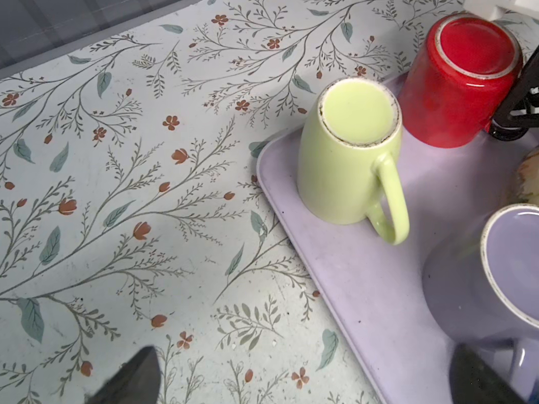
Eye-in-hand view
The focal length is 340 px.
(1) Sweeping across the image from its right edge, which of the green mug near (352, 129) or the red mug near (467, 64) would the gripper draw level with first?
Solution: the red mug
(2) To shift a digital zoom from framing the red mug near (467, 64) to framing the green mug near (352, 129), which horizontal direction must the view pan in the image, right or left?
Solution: left
